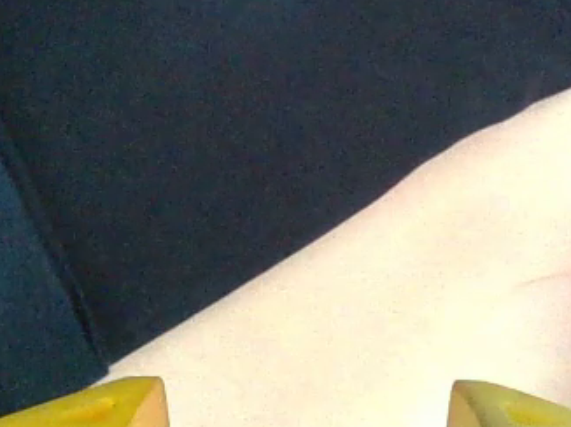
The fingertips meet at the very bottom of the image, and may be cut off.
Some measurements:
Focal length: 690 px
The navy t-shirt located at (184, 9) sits 13.9 centimeters from the gripper's fingertips.
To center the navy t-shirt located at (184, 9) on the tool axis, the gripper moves 3.7 centimeters left and 2.2 centimeters up.
